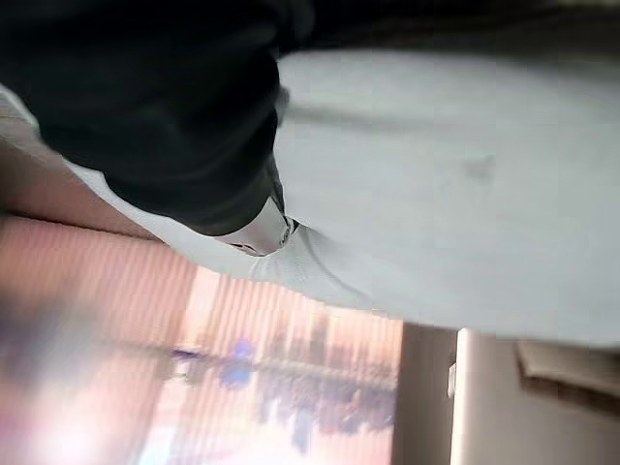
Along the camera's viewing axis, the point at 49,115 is 14.0 cm out.
